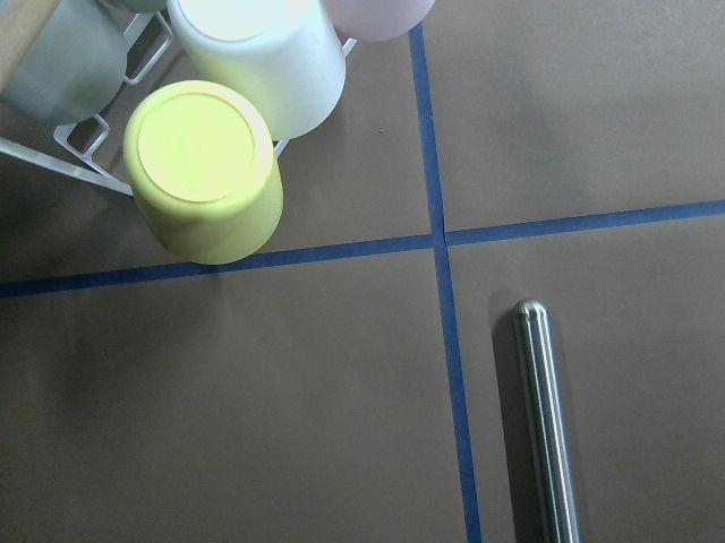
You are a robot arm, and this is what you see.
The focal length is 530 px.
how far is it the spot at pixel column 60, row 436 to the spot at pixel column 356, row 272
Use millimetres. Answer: It comes to 232 millimetres.
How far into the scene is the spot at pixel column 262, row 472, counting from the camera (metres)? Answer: It's roughly 0.359 metres from the lens.
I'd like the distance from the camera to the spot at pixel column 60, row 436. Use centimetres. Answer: 36.0 centimetres, roughly.
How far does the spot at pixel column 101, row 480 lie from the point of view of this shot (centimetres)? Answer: That's 35.9 centimetres.
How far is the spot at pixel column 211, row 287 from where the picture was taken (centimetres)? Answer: About 36.0 centimetres from the camera.
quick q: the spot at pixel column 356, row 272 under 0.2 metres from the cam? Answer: No.
